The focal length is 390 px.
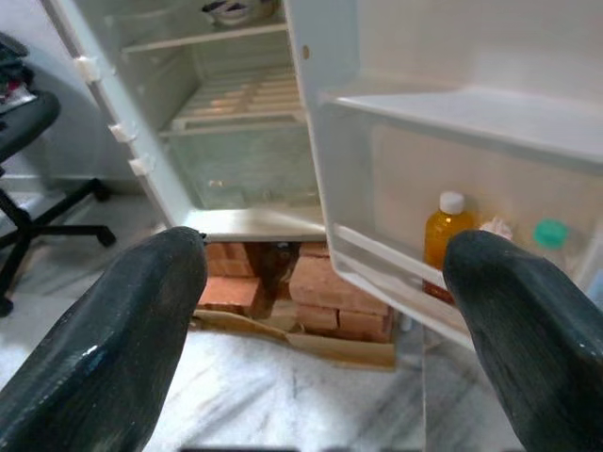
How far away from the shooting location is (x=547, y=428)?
0.07m

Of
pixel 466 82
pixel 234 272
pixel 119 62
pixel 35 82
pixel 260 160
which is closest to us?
pixel 466 82

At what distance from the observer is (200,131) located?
812mm

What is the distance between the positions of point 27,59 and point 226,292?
0.99 meters

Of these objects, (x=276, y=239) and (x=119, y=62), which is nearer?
(x=119, y=62)

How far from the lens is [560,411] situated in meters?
0.06

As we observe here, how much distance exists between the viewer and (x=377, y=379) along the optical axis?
848mm

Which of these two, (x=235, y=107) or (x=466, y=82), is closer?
(x=466, y=82)

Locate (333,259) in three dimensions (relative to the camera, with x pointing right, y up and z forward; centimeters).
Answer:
(5.2, -5.9, 67.7)

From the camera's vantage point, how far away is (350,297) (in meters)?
0.80

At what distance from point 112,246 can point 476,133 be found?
1.26 m

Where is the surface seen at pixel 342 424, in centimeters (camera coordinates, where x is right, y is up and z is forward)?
(8.1, -41.1, 79.6)

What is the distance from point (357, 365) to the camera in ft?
2.87

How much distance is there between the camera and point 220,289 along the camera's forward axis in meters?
1.01

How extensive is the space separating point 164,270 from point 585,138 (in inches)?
14.53

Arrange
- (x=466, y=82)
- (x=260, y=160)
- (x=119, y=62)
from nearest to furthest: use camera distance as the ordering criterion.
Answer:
(x=466, y=82), (x=119, y=62), (x=260, y=160)

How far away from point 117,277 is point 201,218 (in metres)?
0.92

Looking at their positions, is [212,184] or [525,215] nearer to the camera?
[525,215]

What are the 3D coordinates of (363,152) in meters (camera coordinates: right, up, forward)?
(0.088, 0.108, 0.567)

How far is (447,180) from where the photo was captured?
1.592 ft

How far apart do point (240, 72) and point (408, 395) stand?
2.769ft

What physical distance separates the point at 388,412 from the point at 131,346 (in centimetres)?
84.9

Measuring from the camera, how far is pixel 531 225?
0.42 m
